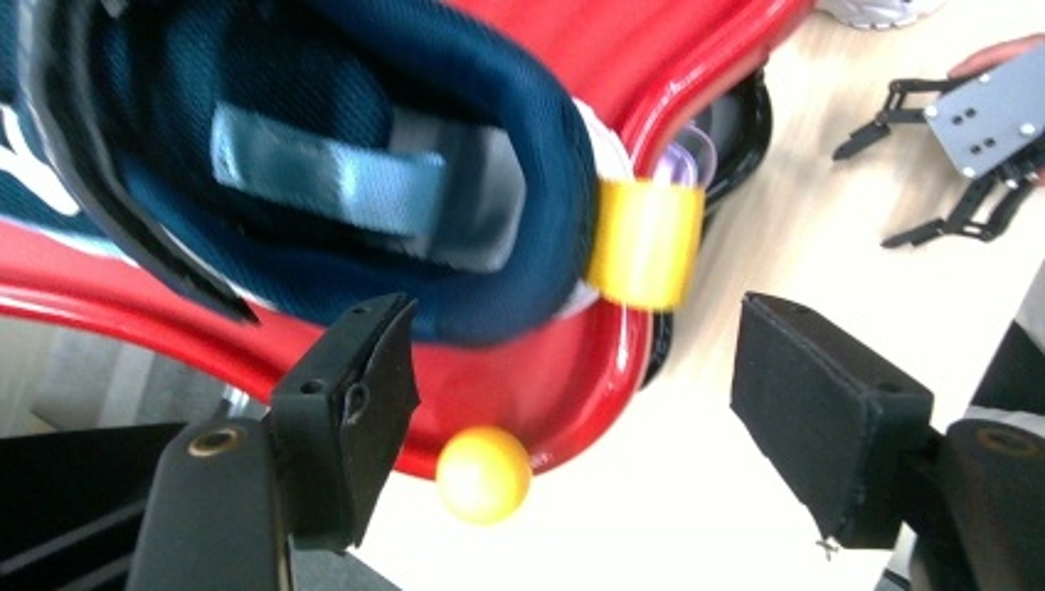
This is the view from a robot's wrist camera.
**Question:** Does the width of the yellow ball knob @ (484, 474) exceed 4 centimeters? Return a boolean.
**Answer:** False

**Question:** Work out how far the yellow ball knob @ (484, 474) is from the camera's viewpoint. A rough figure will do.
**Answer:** Roughly 16 centimeters from the viewpoint.

